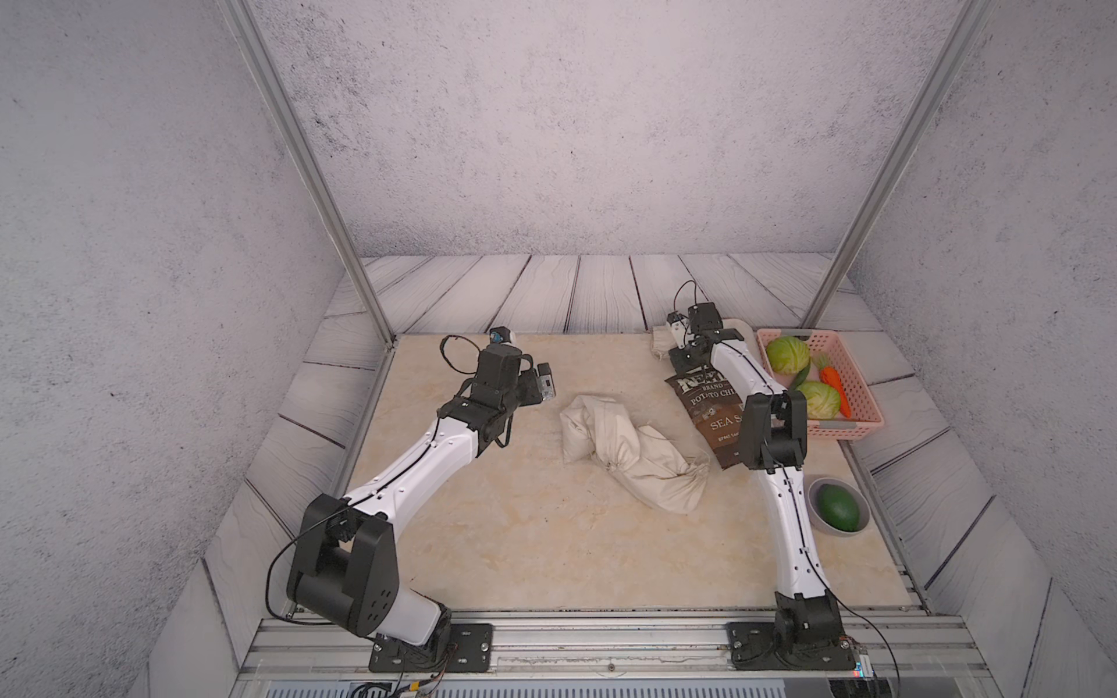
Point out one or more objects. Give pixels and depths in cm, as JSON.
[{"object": "green cucumber", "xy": [800, 376], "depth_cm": 111.7}, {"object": "orange carrot", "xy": [829, 375], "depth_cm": 110.1}, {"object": "grey bowl with green ball", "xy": [839, 506], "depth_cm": 84.8}, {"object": "aluminium base rail", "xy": [547, 642], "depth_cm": 76.2}]
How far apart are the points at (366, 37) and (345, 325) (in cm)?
59.5
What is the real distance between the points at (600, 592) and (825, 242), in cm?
94.2
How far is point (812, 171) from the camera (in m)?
0.925
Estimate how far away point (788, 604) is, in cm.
67.1
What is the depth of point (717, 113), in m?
0.849
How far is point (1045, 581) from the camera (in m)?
0.632
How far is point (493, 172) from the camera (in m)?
0.932
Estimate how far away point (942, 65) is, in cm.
76.7
